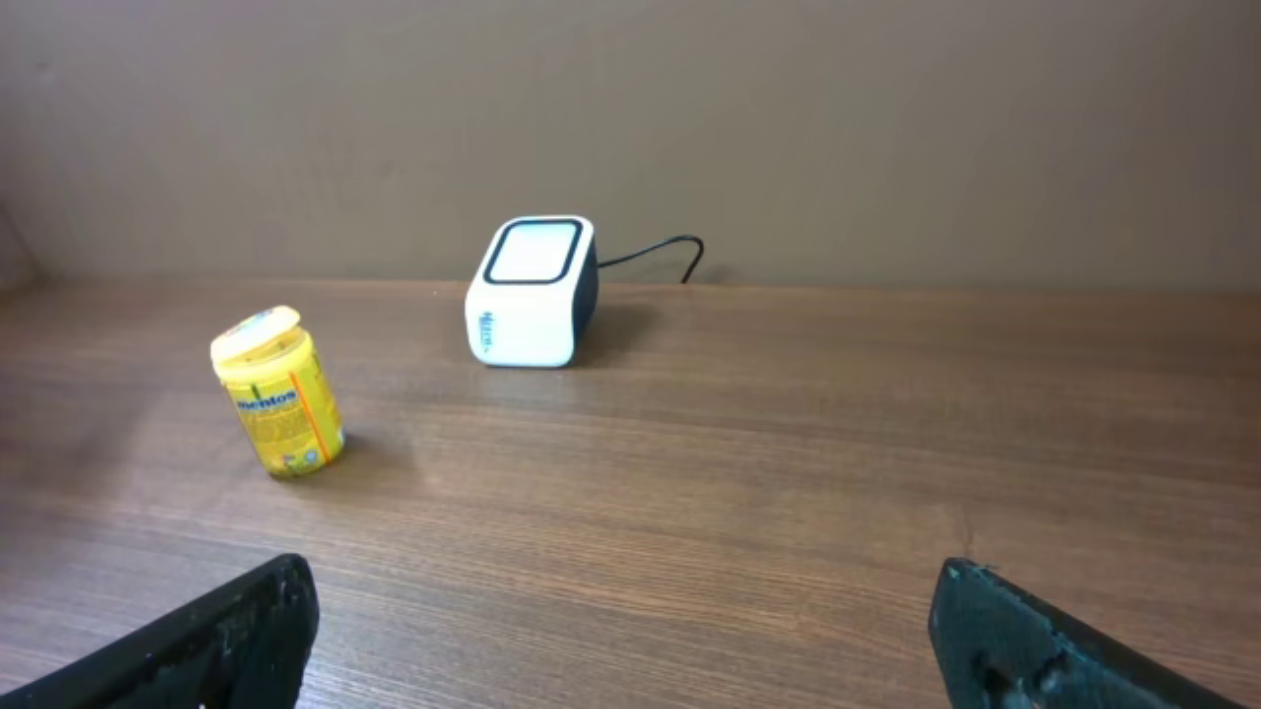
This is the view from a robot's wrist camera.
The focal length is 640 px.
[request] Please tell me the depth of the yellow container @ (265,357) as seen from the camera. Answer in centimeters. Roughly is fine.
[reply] 38 centimeters
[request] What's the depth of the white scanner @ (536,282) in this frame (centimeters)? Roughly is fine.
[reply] 51 centimeters
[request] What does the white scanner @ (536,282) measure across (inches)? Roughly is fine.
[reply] 4 inches
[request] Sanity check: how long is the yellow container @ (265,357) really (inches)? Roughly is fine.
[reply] 4 inches
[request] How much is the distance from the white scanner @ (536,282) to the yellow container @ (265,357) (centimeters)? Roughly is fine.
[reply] 20 centimeters
